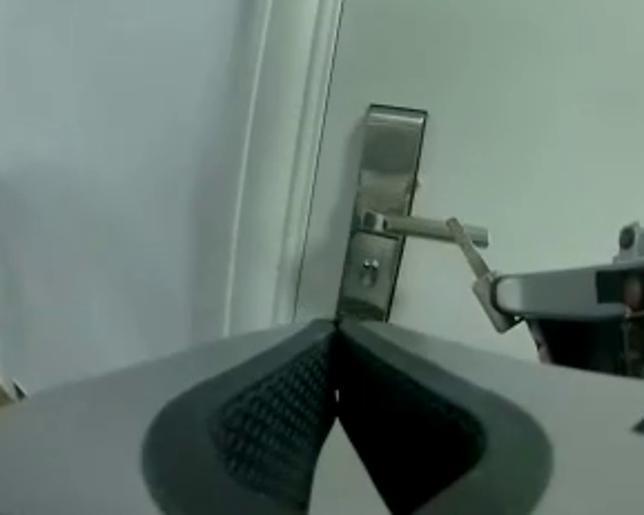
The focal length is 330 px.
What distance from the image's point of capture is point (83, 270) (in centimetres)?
66.3

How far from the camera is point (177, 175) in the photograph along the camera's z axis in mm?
500

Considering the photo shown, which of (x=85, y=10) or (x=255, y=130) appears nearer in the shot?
(x=255, y=130)

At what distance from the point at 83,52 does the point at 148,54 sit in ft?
0.733

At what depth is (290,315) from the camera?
0.494 metres

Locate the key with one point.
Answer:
(471, 250)

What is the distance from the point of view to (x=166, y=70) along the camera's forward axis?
46.2 centimetres

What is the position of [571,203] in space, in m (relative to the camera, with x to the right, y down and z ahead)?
(0.283, -0.046, 0.328)

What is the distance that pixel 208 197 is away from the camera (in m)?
0.485

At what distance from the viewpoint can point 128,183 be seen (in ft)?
1.800

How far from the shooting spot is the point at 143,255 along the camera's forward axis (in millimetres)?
572

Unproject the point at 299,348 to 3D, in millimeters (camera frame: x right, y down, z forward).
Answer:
(-6, 26, 99)

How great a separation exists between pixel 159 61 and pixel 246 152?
256mm

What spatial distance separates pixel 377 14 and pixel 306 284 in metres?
0.369

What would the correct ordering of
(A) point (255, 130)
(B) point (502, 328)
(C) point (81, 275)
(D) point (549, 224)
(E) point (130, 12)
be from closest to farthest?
(B) point (502, 328), (D) point (549, 224), (A) point (255, 130), (E) point (130, 12), (C) point (81, 275)

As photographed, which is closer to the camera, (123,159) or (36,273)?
(123,159)

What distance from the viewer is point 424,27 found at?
32.3 centimetres

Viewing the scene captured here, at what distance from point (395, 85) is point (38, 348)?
3.837 ft

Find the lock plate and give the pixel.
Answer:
[386,239]
